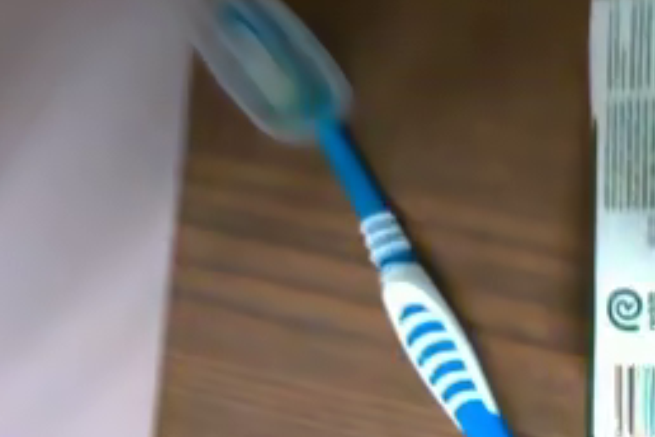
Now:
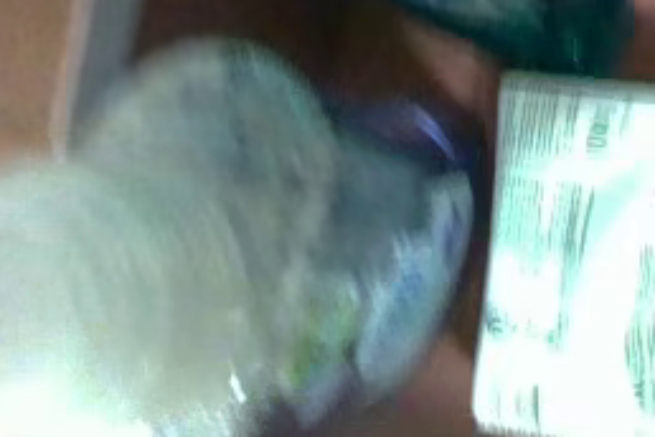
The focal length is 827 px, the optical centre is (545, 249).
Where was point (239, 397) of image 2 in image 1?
out of view
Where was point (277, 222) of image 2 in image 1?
out of view
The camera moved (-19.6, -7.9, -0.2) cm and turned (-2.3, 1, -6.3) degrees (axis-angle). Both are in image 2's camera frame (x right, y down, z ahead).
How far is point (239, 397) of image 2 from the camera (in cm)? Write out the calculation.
In image 1: out of view, so can't triangulate
Depth by eye ≈ 13.5 cm
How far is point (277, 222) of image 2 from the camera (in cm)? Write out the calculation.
In image 1: out of view, so can't triangulate
Depth by eye ≈ 13.2 cm
